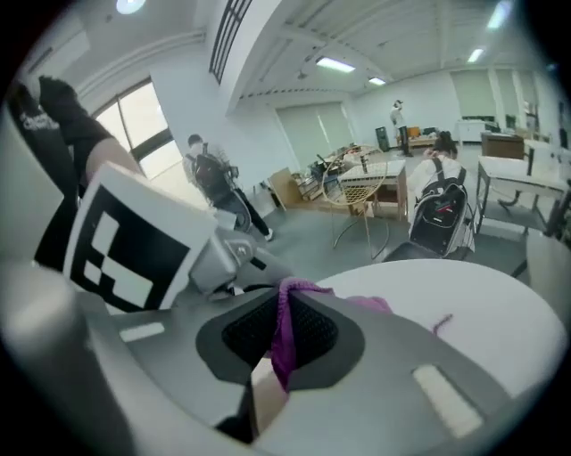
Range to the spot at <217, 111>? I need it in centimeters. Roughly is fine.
~236 centimeters

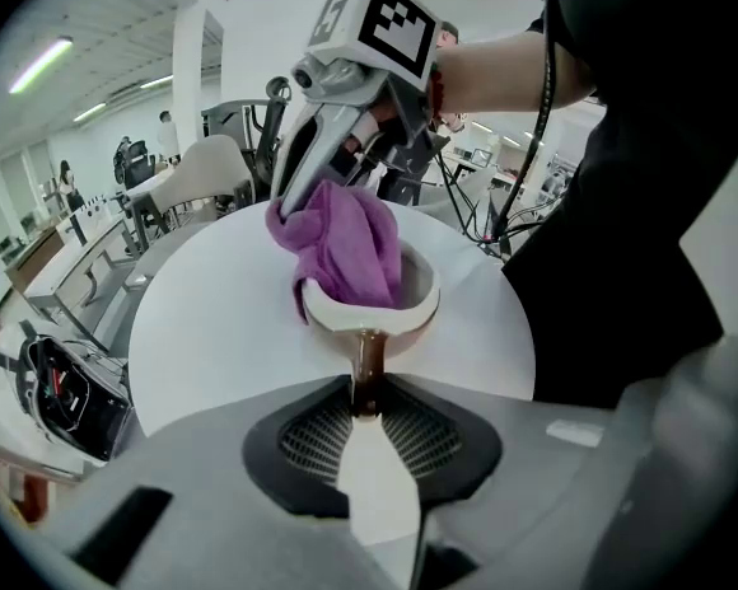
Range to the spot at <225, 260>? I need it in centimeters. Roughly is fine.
~23 centimeters

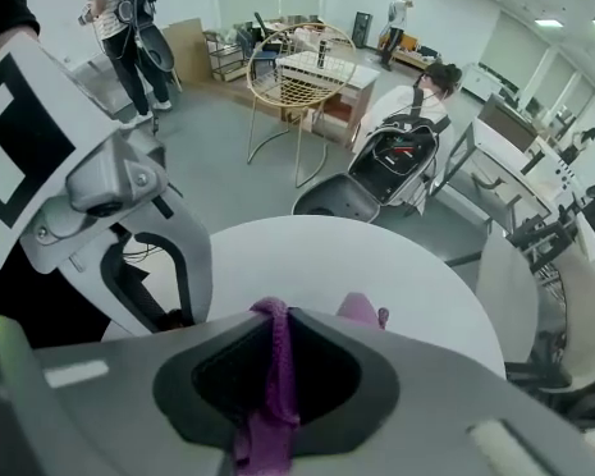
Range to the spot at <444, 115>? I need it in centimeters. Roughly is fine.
~71 centimeters

